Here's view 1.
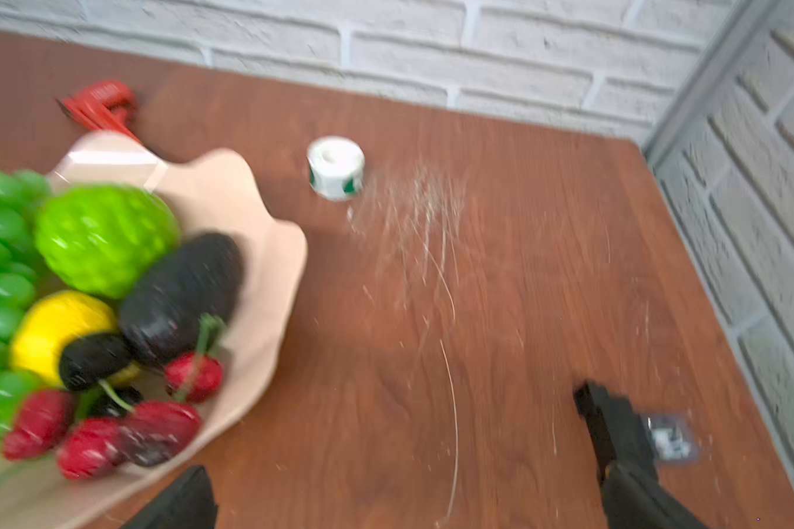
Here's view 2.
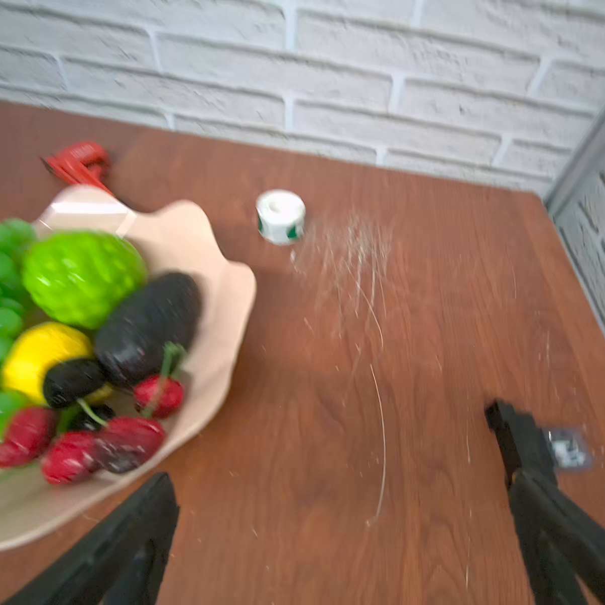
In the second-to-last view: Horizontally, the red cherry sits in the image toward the left.
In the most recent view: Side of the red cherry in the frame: left.
